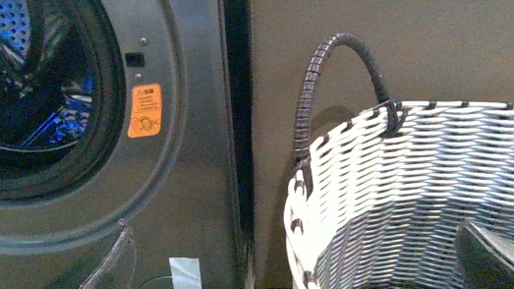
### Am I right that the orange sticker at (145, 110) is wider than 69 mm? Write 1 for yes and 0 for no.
0

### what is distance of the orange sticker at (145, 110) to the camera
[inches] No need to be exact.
16 in.

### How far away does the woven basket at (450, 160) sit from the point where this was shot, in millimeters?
406 mm.

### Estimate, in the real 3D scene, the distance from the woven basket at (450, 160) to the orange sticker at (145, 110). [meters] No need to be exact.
0.32 m.

